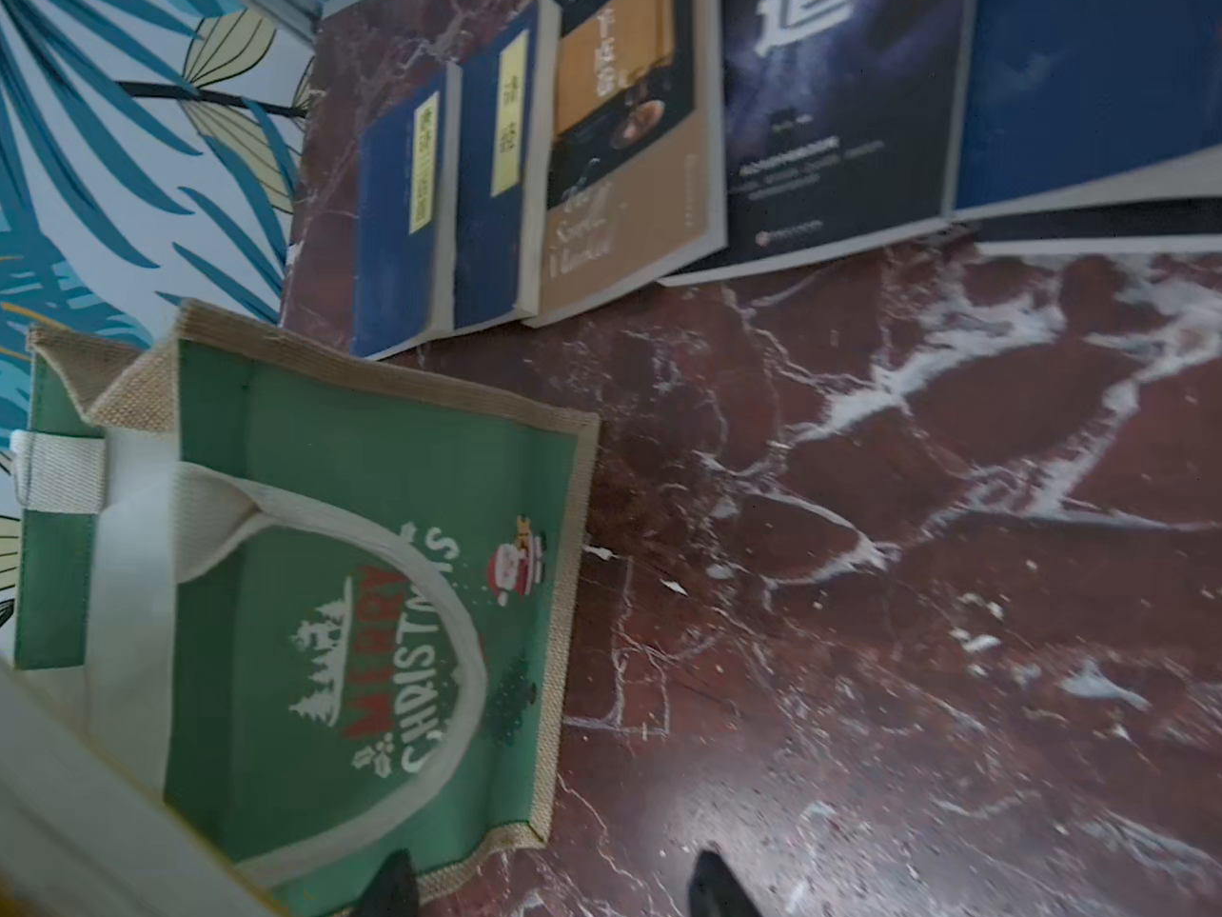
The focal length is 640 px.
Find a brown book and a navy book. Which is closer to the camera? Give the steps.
Brown book: pixel (635, 203), depth ~ 35.7 cm
Navy book: pixel (406, 143), depth ~ 49.8 cm
Compare the depths: 35.7 < 49.8
Answer: brown book
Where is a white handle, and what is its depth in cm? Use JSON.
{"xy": [229, 508], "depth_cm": 23.3}
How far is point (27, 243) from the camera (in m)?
0.532
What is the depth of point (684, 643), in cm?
35.4
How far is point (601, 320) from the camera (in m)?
0.399
